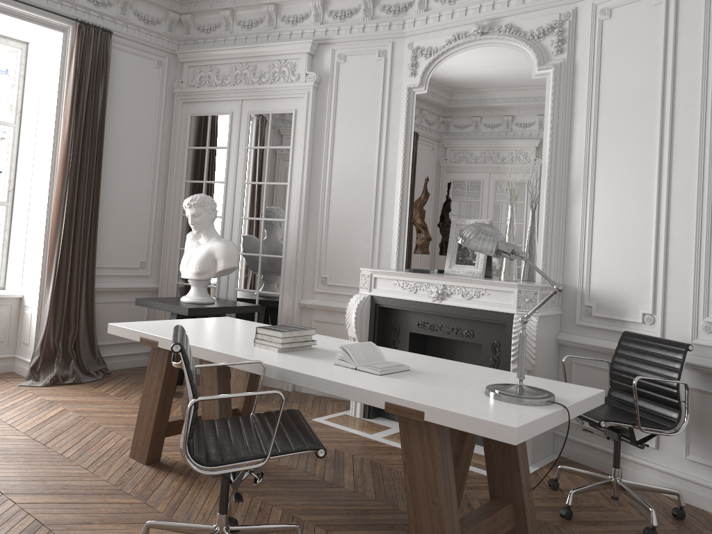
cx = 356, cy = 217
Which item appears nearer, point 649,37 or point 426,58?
point 649,37

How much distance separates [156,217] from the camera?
6.14 m

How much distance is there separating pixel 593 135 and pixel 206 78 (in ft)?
12.1

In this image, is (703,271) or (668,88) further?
(668,88)

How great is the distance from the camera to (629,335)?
11.6 feet

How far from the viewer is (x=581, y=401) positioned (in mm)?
2481

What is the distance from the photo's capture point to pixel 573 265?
4194 millimetres

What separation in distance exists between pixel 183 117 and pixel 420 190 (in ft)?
8.62

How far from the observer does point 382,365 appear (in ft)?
9.04

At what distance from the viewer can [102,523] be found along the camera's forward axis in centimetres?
274

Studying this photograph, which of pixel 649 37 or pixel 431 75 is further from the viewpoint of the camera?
pixel 431 75

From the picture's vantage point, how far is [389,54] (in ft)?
17.5

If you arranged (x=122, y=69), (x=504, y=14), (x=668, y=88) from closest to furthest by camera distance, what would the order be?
(x=668, y=88) < (x=504, y=14) < (x=122, y=69)

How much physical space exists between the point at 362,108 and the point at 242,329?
2418 millimetres

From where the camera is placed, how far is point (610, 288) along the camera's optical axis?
396 cm

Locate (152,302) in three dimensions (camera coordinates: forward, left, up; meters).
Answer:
(5.05, 1.67, -0.70)

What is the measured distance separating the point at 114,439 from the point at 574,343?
3026 mm

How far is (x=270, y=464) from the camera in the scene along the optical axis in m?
3.61

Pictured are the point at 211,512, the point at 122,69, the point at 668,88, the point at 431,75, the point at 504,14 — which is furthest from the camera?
the point at 122,69

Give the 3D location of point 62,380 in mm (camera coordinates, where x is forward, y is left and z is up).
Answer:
(5133, 2448, -1366)

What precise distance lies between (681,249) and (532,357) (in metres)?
1.08

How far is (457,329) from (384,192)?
4.67 ft

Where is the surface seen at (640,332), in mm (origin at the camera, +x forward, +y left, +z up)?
(3754, -1735, -702)
